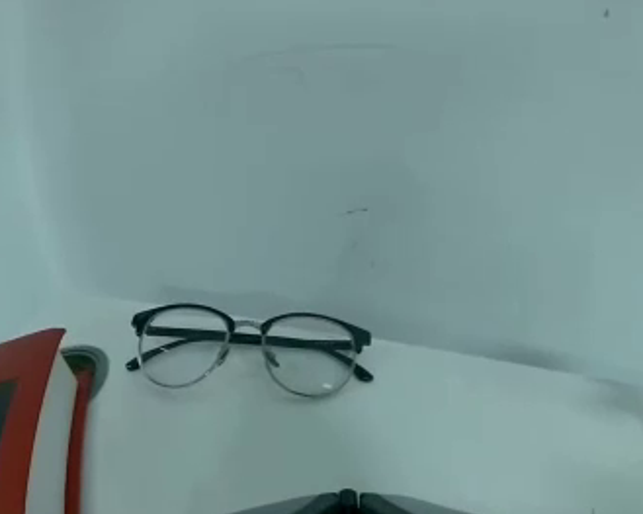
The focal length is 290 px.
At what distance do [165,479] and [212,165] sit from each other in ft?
0.995

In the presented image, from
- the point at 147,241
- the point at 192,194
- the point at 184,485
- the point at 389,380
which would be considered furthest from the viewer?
the point at 147,241

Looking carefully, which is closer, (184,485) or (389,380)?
(184,485)

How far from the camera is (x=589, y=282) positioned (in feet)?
0.757

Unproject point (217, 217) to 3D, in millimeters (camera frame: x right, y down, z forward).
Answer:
(-117, -47, 343)

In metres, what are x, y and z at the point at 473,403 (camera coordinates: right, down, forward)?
(0.088, 0.079, 0.140)

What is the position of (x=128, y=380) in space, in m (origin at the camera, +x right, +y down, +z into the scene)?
(-0.114, 0.063, 0.145)

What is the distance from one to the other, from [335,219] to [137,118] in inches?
10.57

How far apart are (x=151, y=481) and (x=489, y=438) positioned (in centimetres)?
16.6

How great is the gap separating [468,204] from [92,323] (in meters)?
0.321

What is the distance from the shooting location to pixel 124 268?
421 millimetres

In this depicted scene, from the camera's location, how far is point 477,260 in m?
0.266

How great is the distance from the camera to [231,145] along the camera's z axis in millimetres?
311

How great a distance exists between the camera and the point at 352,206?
11.50 inches

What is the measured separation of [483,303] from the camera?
0.899 feet

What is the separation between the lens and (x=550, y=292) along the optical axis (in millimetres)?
247

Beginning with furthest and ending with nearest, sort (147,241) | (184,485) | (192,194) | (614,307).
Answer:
1. (147,241)
2. (192,194)
3. (614,307)
4. (184,485)

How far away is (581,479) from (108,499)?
9.07 inches

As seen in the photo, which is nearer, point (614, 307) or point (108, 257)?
point (614, 307)

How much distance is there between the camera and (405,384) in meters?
0.153

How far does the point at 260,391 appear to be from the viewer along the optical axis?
14.3 centimetres

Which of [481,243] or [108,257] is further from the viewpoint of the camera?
[108,257]

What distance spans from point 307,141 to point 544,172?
8.33 inches
